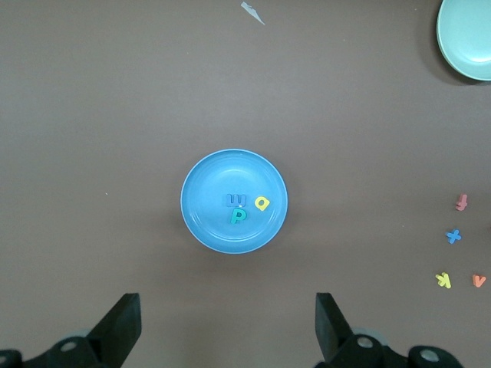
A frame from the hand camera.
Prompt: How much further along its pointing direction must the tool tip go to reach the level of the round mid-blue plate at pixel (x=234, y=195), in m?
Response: Roughly 0.404 m

